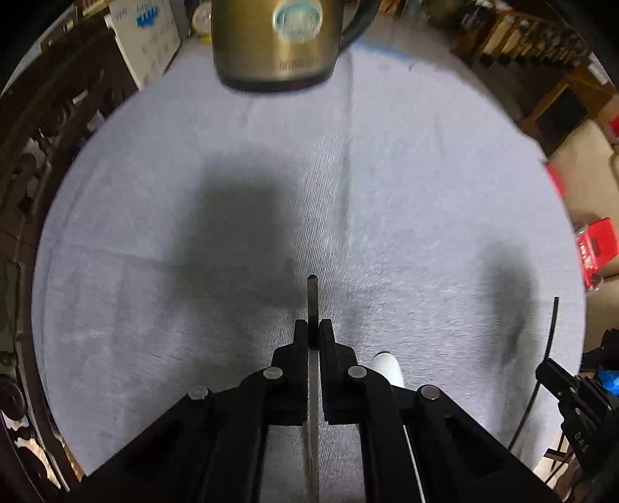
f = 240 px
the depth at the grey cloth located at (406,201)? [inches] 8.3
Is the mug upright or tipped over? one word Upright
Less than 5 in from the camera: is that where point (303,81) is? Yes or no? No
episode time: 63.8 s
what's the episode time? The episode time is 63.8 s.
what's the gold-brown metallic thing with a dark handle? It's a mug with a round sticker on its side.
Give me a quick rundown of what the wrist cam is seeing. The camera looks down at a round table covered with a grey-blue cloth, with black gripper fingers coming in from the bottom. A metallic mug sits at the far edge, and a thin rod runs up the middle between the fingers. There's dark carved woodwork on the left and some red items off the table on the right.
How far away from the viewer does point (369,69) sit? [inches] 10.5
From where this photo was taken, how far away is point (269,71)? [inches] 7.9
